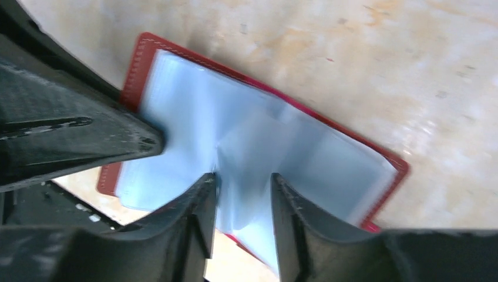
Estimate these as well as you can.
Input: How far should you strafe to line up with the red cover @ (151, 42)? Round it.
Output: Left 5 cm
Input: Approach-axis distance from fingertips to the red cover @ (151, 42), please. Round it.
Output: Approx. 4 cm
